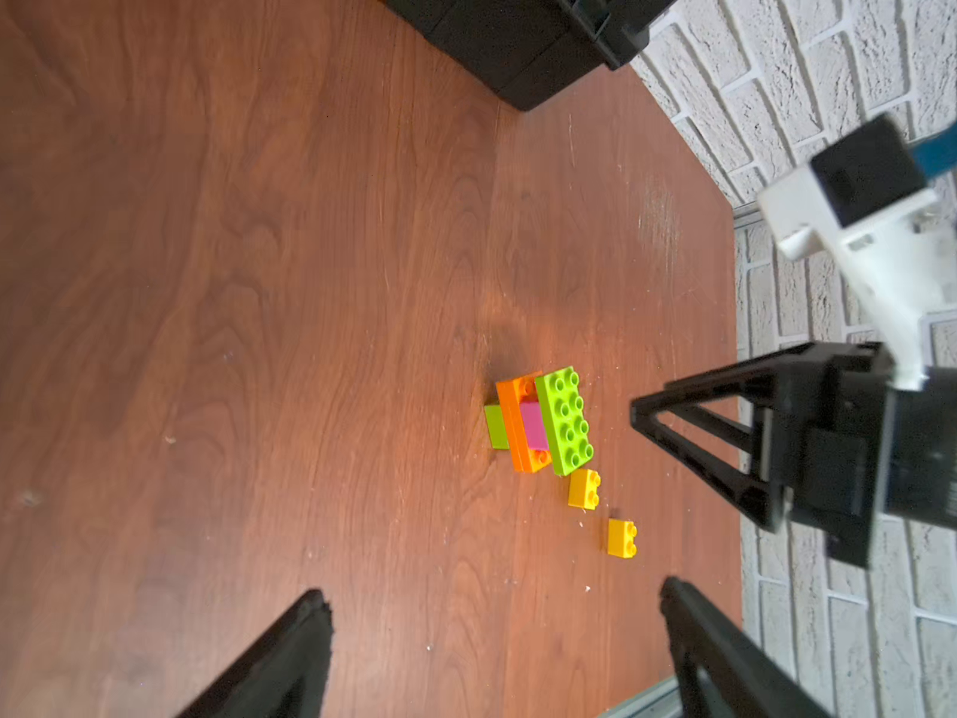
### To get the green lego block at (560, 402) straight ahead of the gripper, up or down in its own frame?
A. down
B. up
A

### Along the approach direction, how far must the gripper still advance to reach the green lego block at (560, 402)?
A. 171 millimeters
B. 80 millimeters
A

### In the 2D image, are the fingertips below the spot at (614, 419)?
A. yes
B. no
A

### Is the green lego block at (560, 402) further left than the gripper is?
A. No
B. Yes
A

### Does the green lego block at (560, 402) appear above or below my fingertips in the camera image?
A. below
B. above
B

